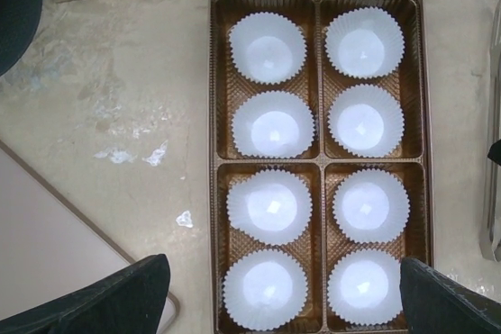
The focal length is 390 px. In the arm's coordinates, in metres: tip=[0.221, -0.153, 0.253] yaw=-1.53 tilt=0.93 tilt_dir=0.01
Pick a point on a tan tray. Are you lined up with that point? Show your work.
Tan tray: at (312, 4)
Spot straight below the gripper: (281, 246)
Offset right in the picture ≈ 0.024 m
Offset up in the picture ≈ 0.225 m
Picture right, in the arm's axes = (cos(yaw), sin(yaw)) = (cos(-1.53), sin(-1.53)) = (0.041, -0.999)
Picture up, in the arm's axes = (-sin(yaw), cos(yaw)) = (0.999, 0.041)
Move = offset right × picture right + offset up × picture up = 0.024 × (0.041, -0.999) + 0.225 × (0.999, 0.041) = (0.226, -0.015) m
Target = tip + move = (0.221, -0.153) + (0.226, -0.015) = (0.447, -0.168) m
Length of the move = √(0.226² + (-0.015)²) = 0.226 m
Lined up (within 0.02 m)? 0.226 ≥ 0.02, so no
